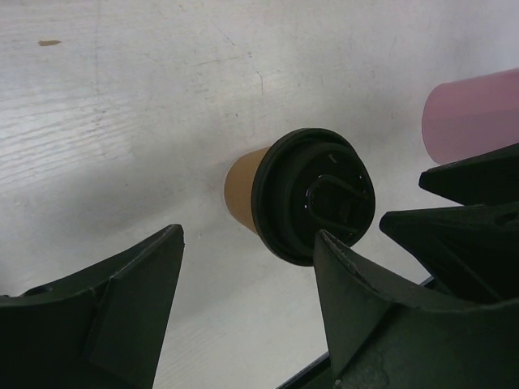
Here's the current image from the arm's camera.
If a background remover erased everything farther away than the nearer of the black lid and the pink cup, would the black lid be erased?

no

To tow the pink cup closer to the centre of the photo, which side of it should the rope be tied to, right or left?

left

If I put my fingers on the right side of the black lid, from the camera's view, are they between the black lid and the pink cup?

yes

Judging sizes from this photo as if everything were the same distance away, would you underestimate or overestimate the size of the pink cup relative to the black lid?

underestimate

